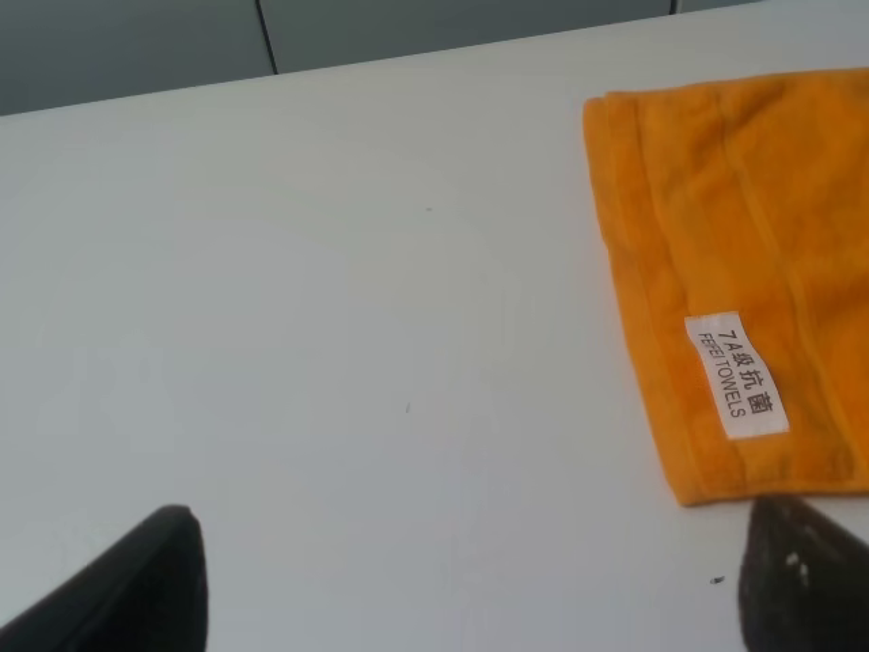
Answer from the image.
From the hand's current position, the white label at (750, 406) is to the right.
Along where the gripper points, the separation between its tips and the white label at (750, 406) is 28 cm.
